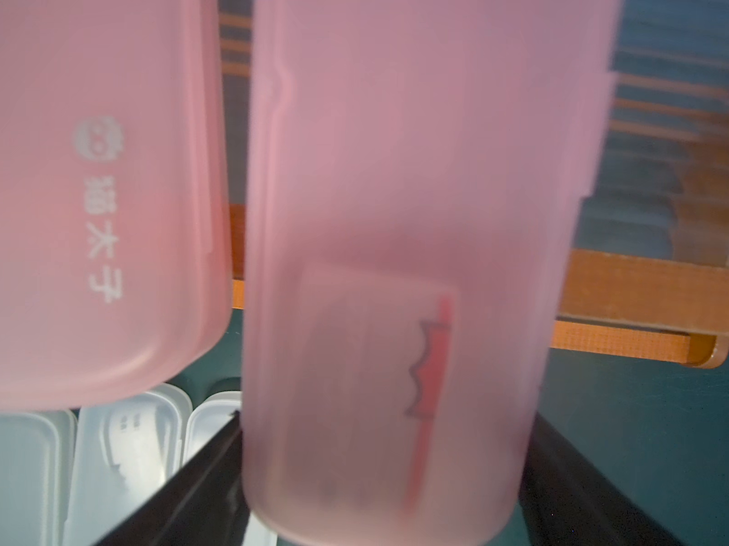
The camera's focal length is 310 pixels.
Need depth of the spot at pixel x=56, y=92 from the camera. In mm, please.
72 mm
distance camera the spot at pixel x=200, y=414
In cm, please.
23.9 cm
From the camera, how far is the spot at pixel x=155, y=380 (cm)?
7.7 cm
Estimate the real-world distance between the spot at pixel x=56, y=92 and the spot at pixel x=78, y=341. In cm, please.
5.5 cm
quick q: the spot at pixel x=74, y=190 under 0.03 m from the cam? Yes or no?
No
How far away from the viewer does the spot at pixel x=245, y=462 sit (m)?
0.082 m
